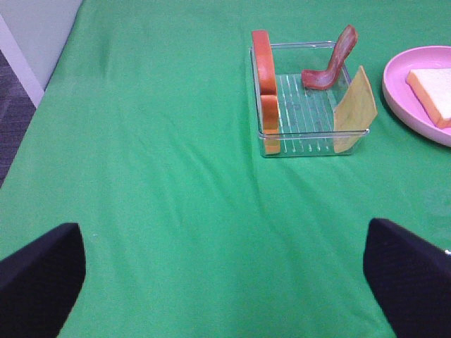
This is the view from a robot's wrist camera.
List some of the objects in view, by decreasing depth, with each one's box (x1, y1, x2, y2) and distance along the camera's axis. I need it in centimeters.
- red sausage: [302, 25, 358, 89], 53.4 cm
- pink plate: [383, 46, 451, 146], 51.4 cm
- bread slice: [407, 68, 451, 129], 49.0 cm
- wire dish rack: [251, 42, 369, 158], 48.8 cm
- bread slice: [252, 30, 280, 155], 40.1 cm

